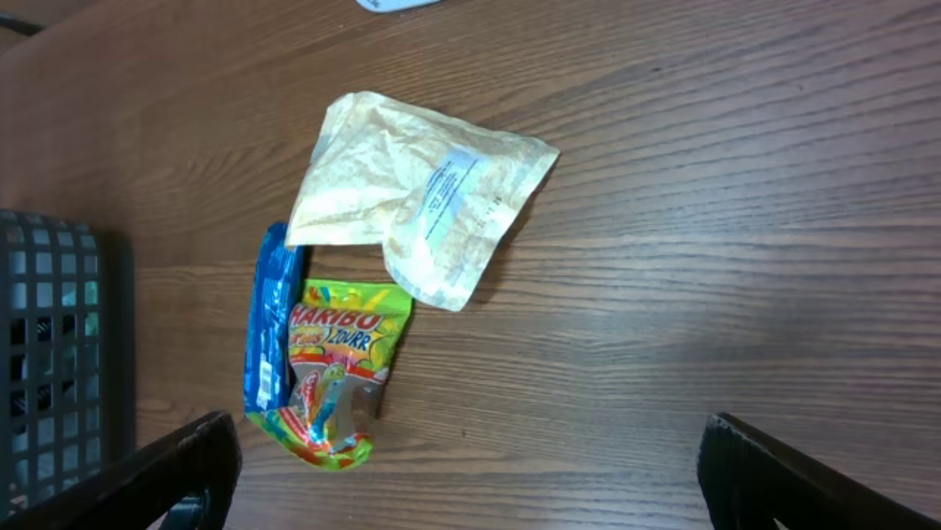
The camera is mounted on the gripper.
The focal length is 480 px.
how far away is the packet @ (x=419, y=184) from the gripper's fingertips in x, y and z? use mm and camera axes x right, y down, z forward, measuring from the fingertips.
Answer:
[-35, -94, 268]
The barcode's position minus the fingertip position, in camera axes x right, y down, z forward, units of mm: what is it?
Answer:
[-193, 65, 365]
